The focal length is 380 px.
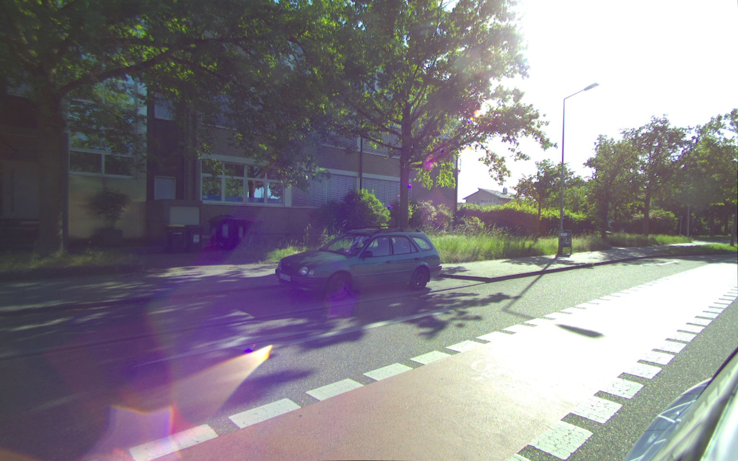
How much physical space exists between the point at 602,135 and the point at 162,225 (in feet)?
113

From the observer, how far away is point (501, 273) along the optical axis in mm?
11618

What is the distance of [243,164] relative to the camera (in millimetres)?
20761

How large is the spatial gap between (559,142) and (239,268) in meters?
14.4

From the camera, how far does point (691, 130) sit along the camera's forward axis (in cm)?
3725

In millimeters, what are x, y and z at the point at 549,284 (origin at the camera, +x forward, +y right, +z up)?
(10125, 4935, -1500)

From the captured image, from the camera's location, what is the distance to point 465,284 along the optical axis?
10214 mm

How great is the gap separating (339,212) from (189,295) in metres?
11.2

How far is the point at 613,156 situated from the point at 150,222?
34.3 meters

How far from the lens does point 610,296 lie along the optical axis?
8.46 metres

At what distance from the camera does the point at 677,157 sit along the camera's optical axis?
35.8 metres

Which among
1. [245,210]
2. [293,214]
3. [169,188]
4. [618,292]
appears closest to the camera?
[618,292]

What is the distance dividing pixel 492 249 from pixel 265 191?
12295 millimetres

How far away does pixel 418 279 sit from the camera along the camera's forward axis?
926cm

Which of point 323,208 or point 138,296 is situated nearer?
point 138,296

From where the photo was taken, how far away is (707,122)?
103 feet

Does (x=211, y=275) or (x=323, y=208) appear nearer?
(x=211, y=275)

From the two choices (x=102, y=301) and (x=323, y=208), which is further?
(x=323, y=208)

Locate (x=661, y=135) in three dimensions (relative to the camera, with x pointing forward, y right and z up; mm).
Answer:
(37243, 29003, 8528)

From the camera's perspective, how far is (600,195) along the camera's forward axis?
32.5m

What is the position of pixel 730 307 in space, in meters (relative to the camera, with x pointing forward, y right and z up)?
(7.35, 7.07, -1.51)

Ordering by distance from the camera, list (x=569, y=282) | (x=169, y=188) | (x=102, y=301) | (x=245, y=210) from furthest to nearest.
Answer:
(x=245, y=210) > (x=169, y=188) > (x=569, y=282) > (x=102, y=301)

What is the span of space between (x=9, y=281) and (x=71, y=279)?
3.31 feet
